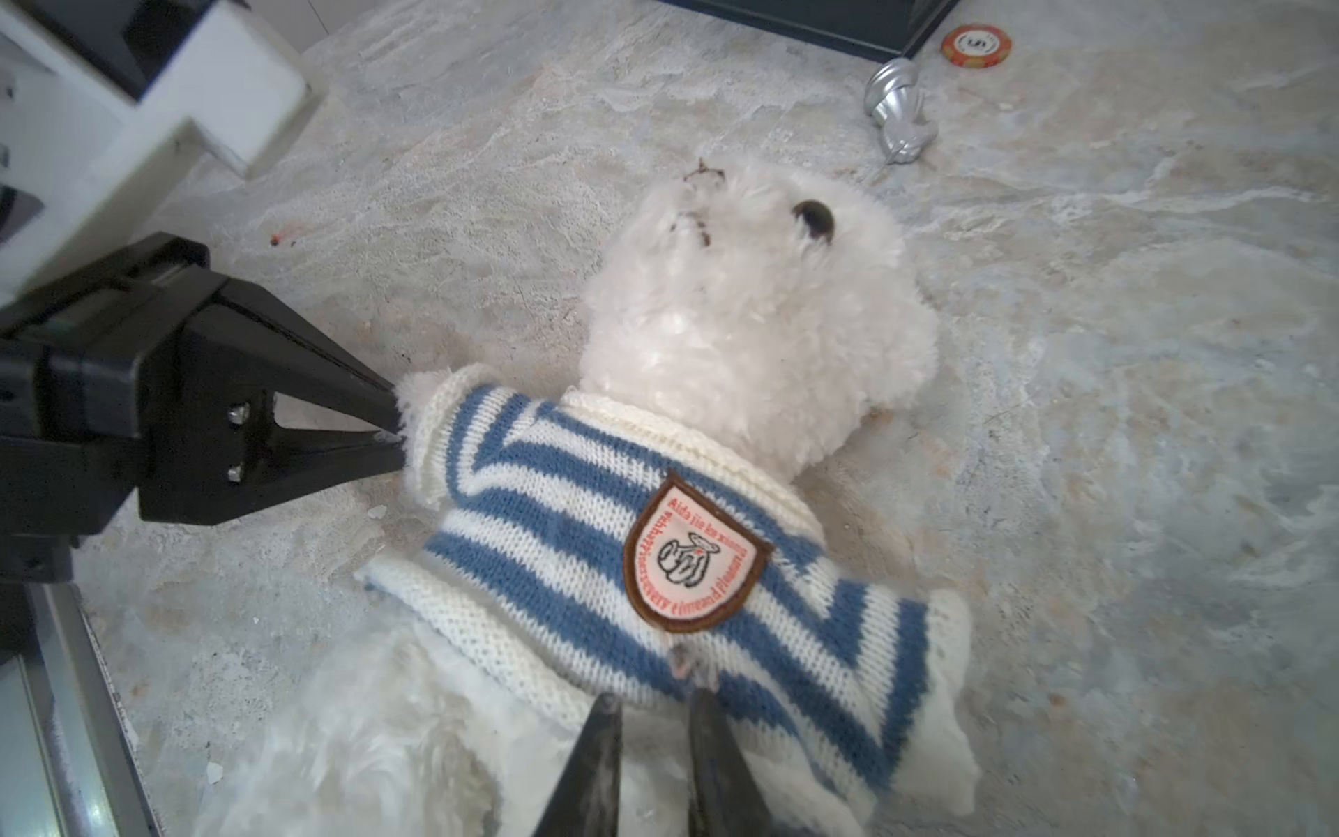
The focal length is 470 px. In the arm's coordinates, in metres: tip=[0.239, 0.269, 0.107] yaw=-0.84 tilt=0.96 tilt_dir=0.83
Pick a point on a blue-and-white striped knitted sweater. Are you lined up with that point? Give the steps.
Blue-and-white striped knitted sweater: at (551, 522)
Spot straight below the gripper: (646, 720)
Gap right in the image: about -0.026 m
Gap up in the image: about 0.043 m
Image right, in the arm's axes = (cos(yaw), sin(yaw)) = (cos(-0.84), sin(-0.84)) = (0.667, -0.745)
Image up, in the arm's axes = (-sin(yaw), cos(yaw)) = (0.745, 0.667)
Move = gap right * image right + gap up * image up = -0.026 * (0.667, -0.745) + 0.043 * (0.745, 0.667) = (0.015, 0.048) m
Target = tip + move = (0.239, 0.269) + (0.015, 0.048) = (0.254, 0.317) m
Length of the move = sqrt(0.015^2 + 0.048^2) = 0.050 m
Lined up (within 0.02 m)? 0.050 >= 0.02, so no
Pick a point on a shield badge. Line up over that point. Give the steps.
Shield badge: at (692, 562)
Spot straight below the gripper: (646, 720)
Gap right in the image: about 0.012 m
Gap up in the image: about 0.033 m
Image right, in the arm's axes = (cos(yaw), sin(yaw)) = (cos(-0.84), sin(-0.84)) = (0.667, -0.745)
Image up, in the arm's axes = (-sin(yaw), cos(yaw)) = (0.745, 0.667)
Move = gap right * image right + gap up * image up = 0.012 * (0.667, -0.745) + 0.033 * (0.745, 0.667) = (0.033, 0.013) m
Target = tip + move = (0.239, 0.269) + (0.033, 0.013) = (0.272, 0.282) m
Length of the move = sqrt(0.033^2 + 0.013^2) = 0.035 m
Already lined up (within 0.02 m)? 0.035 >= 0.02, so no
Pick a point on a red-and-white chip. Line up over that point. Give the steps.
Red-and-white chip: at (977, 44)
Spot straight below the gripper: (646, 720)
Gap right in the image: about 0.209 m
Gap up in the image: about 0.356 m
Image right, in the arm's axes = (cos(yaw), sin(yaw)) = (cos(-0.84), sin(-0.84)) = (0.667, -0.745)
Image up, in the arm's axes = (-sin(yaw), cos(yaw)) = (0.745, 0.667)
Move = gap right * image right + gap up * image up = 0.209 * (0.667, -0.745) + 0.356 * (0.745, 0.667) = (0.405, 0.082) m
Target = tip + move = (0.239, 0.269) + (0.405, 0.082) = (0.644, 0.351) m
Length of the move = sqrt(0.405^2 + 0.082^2) = 0.413 m
Already lined up (within 0.02 m)? 0.413 >= 0.02, so no
